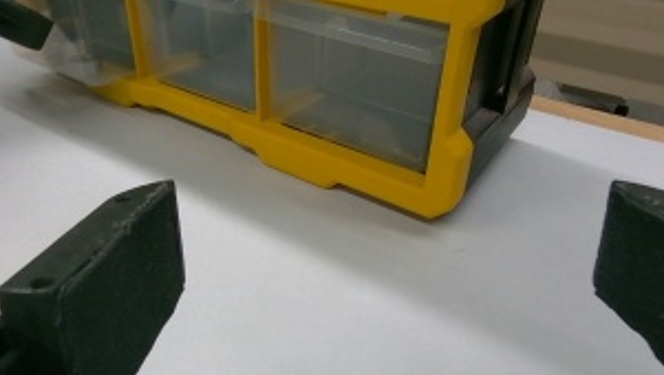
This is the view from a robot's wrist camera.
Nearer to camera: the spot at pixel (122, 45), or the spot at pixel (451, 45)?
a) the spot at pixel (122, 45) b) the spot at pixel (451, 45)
b
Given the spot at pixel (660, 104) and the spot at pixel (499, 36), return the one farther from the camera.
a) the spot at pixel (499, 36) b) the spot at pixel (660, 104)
b
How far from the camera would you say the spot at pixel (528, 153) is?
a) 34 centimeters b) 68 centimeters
a
